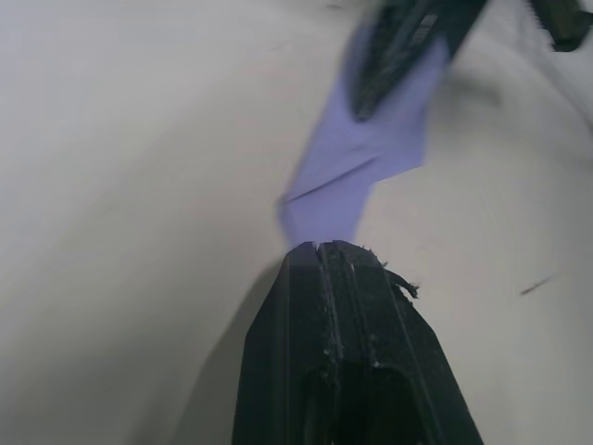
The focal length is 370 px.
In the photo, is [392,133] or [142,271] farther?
[392,133]

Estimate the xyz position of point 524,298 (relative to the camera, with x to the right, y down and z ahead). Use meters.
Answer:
(0.075, 0.025, 0.118)

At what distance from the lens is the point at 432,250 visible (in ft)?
0.386

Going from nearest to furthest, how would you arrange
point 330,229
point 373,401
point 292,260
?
point 373,401
point 292,260
point 330,229

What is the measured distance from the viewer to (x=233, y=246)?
9.8cm

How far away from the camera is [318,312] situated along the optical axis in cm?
6.3

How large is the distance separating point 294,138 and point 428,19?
62mm

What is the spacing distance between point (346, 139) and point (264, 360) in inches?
3.55

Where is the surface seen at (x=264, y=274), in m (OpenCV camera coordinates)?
(-0.009, 0.014, 0.096)

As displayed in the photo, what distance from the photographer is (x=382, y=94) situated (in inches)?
5.21

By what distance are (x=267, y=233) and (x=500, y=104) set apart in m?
0.147

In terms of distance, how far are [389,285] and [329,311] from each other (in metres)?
0.015

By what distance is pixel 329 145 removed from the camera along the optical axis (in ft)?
0.416

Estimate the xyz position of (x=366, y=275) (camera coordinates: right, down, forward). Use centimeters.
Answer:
(1.3, 1.0, 7.1)

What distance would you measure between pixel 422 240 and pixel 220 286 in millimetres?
67

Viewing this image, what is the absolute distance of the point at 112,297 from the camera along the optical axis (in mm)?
83

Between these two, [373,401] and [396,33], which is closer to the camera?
[373,401]

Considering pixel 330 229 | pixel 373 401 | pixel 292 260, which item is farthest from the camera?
pixel 330 229

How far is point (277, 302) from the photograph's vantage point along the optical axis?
0.068 metres

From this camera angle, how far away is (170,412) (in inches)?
2.95

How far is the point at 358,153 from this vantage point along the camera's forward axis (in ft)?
0.421

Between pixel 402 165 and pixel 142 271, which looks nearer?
pixel 142 271

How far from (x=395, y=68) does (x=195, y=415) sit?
12.3 cm
